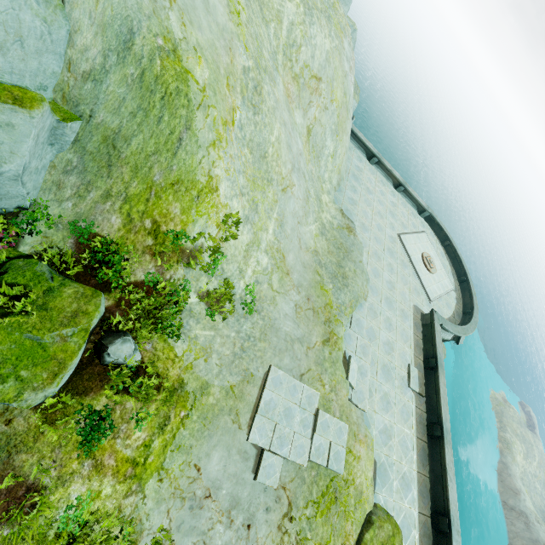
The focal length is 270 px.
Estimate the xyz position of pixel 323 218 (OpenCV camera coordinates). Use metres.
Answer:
(2.81, -3.00, 15.13)

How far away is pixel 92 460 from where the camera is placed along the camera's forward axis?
5.44m

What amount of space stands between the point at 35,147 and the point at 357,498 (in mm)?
13584

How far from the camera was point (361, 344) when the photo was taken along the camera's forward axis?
13.7 metres

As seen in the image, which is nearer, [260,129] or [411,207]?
[260,129]

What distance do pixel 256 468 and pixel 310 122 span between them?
15.3 metres

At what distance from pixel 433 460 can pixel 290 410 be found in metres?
9.66

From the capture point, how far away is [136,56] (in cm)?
527

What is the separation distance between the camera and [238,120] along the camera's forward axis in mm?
8062

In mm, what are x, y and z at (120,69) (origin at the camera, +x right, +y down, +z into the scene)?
(-2985, -3989, 5352)

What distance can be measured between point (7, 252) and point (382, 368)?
1522 cm

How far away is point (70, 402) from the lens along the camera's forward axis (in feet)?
17.9

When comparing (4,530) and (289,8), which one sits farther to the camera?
(289,8)

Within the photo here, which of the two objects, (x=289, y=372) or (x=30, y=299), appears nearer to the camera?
(x=30, y=299)

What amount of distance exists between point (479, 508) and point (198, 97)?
51875 mm

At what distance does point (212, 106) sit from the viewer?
22.3 ft

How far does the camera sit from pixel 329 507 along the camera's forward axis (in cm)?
894

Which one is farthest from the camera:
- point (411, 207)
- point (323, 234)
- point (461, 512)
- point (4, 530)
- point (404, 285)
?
point (461, 512)

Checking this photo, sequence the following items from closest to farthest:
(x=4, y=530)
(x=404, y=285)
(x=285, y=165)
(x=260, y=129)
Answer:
1. (x=4, y=530)
2. (x=260, y=129)
3. (x=285, y=165)
4. (x=404, y=285)

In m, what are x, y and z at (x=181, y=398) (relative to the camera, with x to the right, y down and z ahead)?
(-2.41, 3.36, 7.23)

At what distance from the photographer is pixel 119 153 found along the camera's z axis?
20.4 ft

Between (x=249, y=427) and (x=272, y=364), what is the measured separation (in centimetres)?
212

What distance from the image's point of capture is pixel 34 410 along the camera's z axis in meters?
5.20
